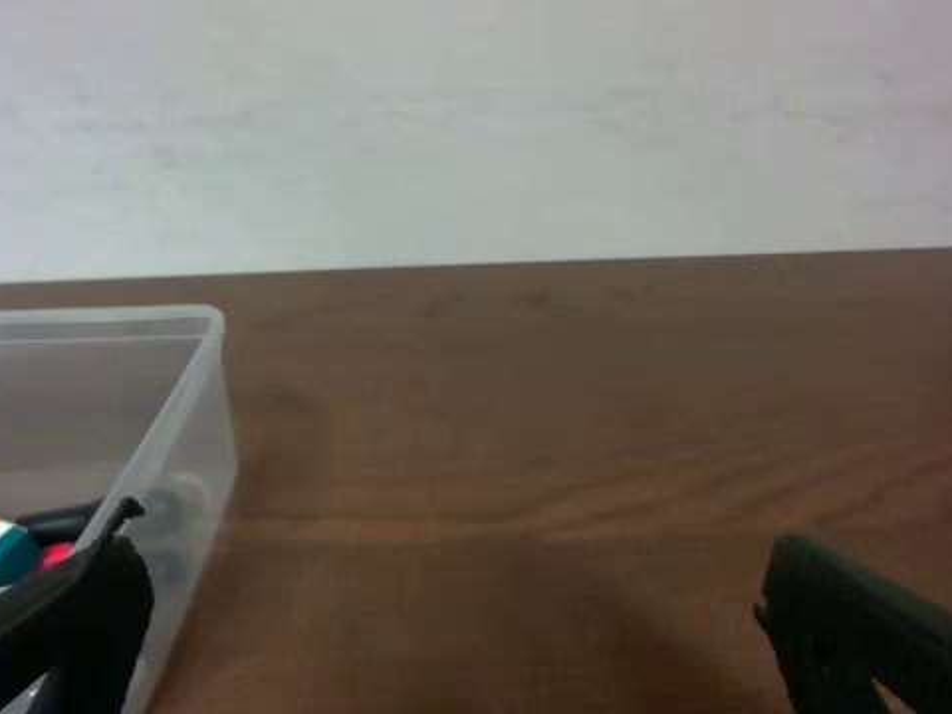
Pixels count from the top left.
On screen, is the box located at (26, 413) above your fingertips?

yes

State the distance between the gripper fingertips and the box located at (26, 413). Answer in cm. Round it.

about 36 cm

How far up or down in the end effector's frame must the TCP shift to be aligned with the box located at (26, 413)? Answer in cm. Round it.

11 cm down

